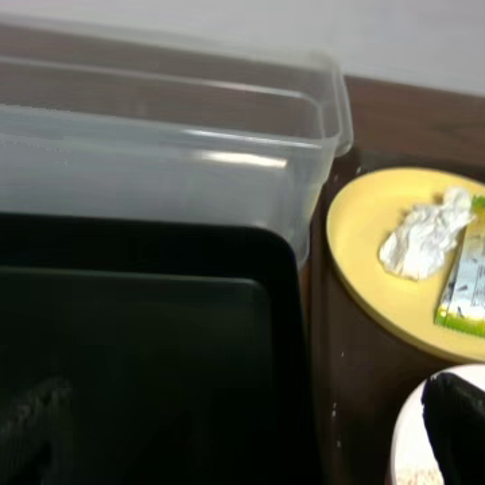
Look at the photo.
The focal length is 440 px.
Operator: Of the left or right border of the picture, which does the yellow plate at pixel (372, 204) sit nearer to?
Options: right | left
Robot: right
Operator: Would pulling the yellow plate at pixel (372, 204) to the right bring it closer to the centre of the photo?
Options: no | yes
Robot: no
